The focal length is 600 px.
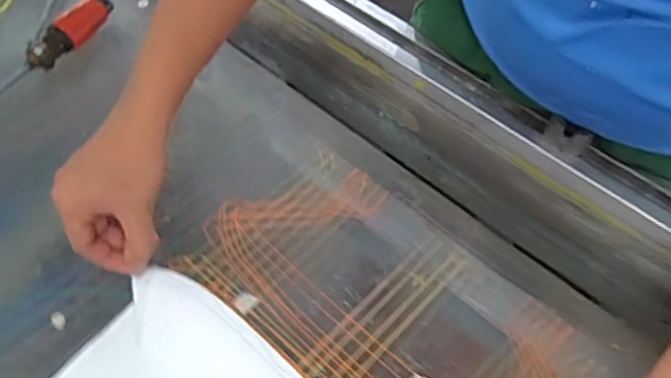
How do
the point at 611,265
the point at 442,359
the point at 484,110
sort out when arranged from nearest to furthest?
the point at 442,359
the point at 611,265
the point at 484,110

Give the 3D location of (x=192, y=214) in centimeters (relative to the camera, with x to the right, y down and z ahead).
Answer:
(-12.2, 2.2, 49.5)

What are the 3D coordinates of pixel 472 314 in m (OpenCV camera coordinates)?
(0.103, 0.098, 0.472)

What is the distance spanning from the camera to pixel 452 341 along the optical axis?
45.7 cm

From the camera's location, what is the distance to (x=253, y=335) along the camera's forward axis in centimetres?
43.6

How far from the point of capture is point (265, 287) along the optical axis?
46.3 centimetres

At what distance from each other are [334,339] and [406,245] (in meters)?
0.105

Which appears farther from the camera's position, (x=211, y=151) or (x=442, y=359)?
(x=211, y=151)

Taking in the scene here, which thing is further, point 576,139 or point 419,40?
point 419,40

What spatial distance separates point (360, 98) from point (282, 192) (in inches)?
5.40

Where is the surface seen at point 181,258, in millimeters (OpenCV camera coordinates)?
(-125, 57, 468)

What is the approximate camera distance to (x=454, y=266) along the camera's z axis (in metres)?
0.495

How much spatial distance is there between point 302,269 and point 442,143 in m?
0.190

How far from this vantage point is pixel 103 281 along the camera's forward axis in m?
0.445

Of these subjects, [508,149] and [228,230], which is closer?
[228,230]

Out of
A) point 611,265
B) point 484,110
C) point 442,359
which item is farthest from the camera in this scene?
point 484,110

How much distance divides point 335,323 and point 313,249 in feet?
0.215

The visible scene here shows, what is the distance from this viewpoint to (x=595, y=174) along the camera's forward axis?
529mm

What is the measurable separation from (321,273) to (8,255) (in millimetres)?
260

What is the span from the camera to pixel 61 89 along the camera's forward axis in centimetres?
55.6

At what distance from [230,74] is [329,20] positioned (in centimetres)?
11.8

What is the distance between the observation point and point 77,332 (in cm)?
42.2

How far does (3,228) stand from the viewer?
0.479m
